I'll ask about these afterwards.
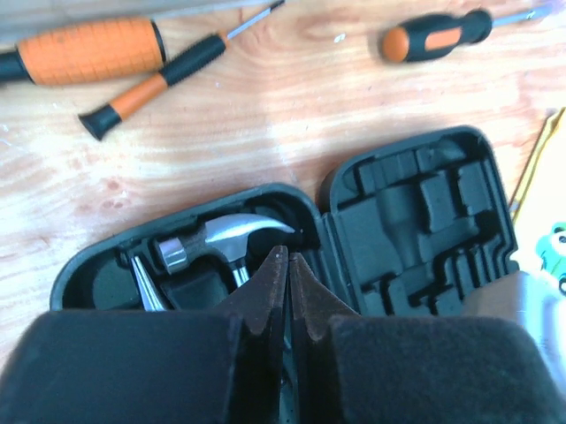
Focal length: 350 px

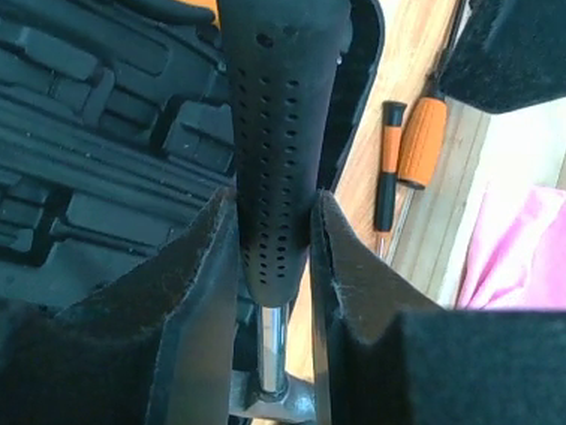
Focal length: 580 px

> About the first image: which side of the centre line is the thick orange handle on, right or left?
left
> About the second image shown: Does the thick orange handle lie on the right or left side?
right
